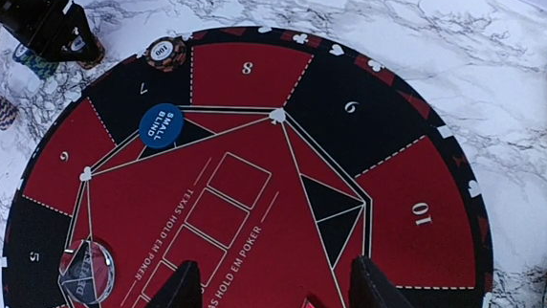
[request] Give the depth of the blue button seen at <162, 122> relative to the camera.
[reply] The depth is 12.2 in.
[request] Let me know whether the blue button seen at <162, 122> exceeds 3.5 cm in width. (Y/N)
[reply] Y.
